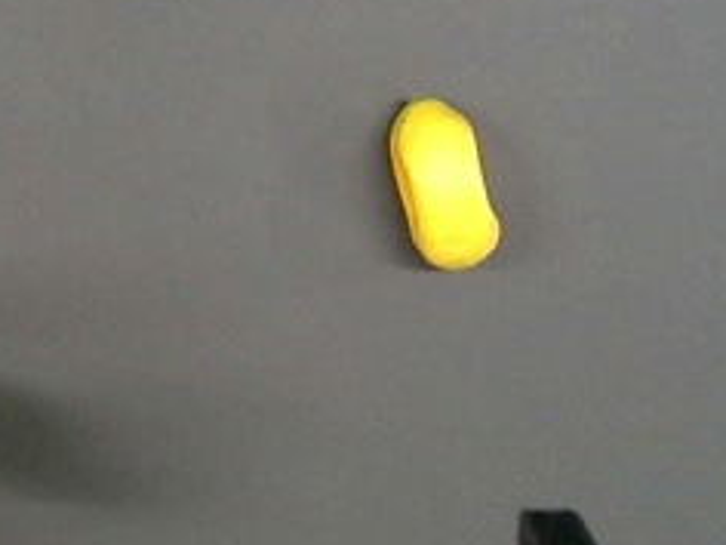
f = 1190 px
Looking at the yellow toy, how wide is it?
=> around 4 centimeters
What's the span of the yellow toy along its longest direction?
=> around 9 centimeters
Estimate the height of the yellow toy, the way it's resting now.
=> around 5 centimeters
